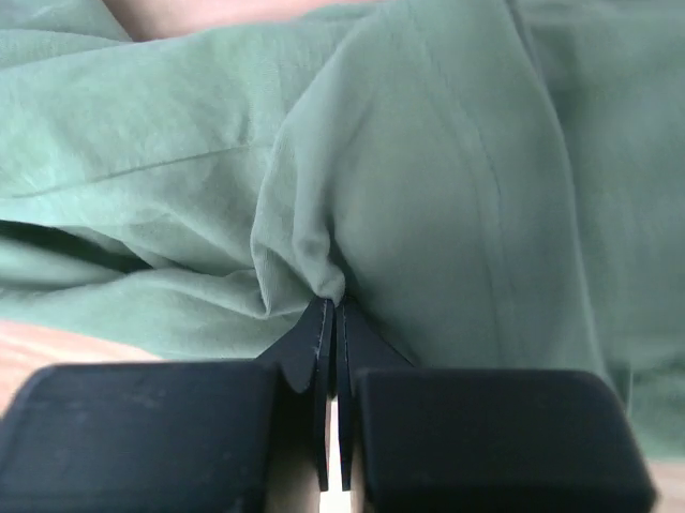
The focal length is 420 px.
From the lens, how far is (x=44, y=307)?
0.609 ft

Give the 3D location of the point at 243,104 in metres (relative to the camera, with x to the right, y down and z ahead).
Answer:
(-0.035, -0.054, 0.149)

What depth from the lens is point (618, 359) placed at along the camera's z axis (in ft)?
0.420

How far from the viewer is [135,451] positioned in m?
0.031

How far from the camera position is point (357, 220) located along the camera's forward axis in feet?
0.434

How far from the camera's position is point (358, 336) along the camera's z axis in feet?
0.334

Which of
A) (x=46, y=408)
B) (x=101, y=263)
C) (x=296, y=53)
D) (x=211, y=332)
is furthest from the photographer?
(x=101, y=263)

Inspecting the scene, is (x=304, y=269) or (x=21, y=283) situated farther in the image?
(x=21, y=283)

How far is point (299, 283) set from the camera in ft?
0.488

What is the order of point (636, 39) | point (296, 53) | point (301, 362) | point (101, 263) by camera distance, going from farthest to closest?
point (101, 263) > point (296, 53) > point (636, 39) > point (301, 362)

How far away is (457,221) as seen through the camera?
0.424 ft

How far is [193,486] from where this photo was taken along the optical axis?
0.030m

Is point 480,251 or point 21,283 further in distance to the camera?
point 21,283

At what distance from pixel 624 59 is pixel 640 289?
0.065 metres

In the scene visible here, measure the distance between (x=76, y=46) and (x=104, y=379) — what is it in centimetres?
18.9

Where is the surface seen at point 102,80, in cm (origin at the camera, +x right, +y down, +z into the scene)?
(-9.0, -6.6, 15.6)

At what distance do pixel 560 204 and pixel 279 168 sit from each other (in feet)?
0.289

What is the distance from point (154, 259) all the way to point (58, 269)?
0.172ft

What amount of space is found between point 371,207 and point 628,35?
8.4cm

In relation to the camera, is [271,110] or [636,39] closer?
[636,39]

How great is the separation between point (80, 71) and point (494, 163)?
15.5cm

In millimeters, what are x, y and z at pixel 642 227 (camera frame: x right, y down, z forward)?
(86, -8, 119)

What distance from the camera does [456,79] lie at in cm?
12.2
